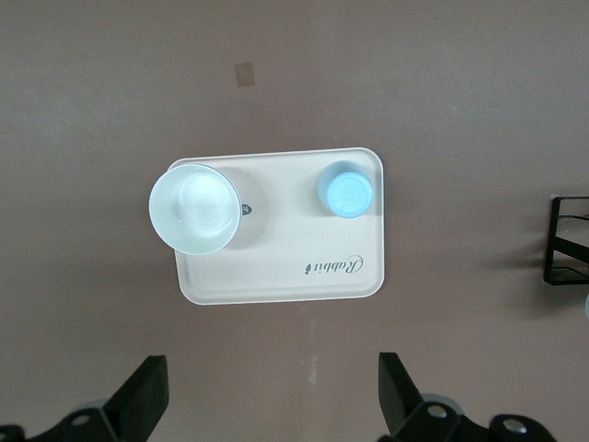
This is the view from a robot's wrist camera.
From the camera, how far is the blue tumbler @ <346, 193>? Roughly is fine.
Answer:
43 centimeters.
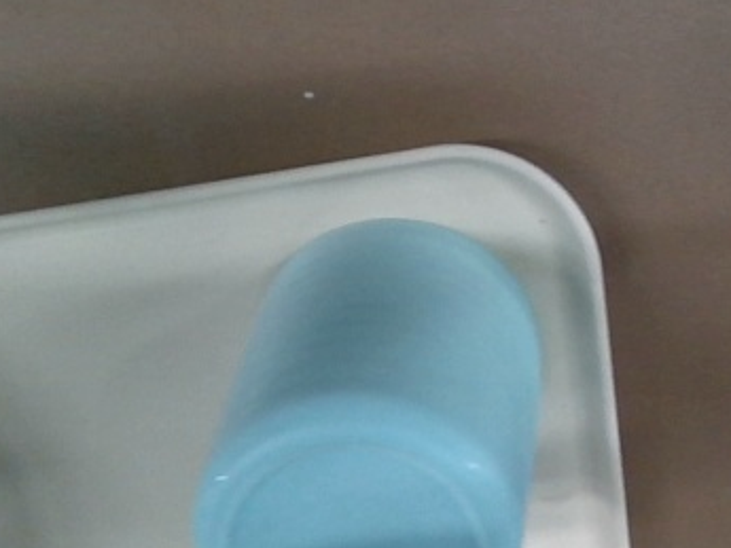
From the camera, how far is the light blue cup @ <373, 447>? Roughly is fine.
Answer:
13 centimeters.
